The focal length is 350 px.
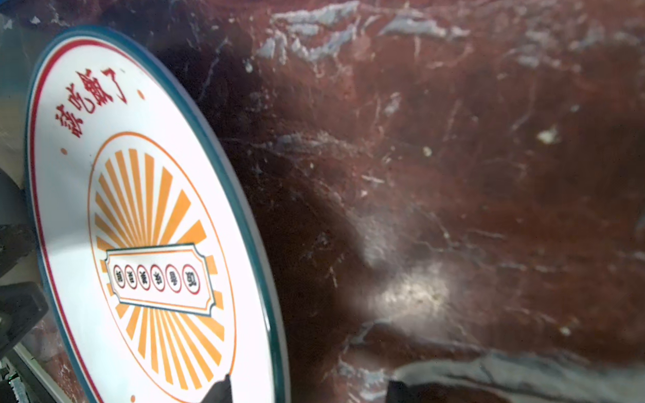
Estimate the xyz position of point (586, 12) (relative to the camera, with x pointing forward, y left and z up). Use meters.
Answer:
(0.063, -0.046, 0.031)

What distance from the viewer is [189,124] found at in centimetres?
9.4

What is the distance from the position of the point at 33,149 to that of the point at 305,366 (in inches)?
7.13

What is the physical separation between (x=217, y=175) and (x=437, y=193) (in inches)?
2.21

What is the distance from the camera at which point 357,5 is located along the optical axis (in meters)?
0.087

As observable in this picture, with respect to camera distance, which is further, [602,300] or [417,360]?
[417,360]

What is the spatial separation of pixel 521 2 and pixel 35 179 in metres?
0.235

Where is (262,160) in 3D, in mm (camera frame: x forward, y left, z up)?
(115, 20, 13)

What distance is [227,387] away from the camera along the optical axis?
0.088m

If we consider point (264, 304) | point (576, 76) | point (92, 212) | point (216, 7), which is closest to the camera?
point (576, 76)

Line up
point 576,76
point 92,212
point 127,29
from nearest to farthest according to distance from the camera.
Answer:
1. point 576,76
2. point 127,29
3. point 92,212

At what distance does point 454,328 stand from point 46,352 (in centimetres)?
41.4

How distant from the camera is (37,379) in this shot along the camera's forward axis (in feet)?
1.197

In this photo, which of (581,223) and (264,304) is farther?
(264,304)

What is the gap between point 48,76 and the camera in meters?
0.149

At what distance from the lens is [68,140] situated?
0.172m

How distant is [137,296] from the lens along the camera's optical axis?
17.5cm

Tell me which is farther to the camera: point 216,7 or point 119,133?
point 119,133

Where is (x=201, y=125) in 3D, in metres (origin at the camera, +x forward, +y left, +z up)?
(0.093, 0.033, 0.019)

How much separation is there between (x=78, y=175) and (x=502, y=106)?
20.1cm

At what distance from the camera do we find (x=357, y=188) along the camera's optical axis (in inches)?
3.80

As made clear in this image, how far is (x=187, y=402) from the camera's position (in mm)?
164
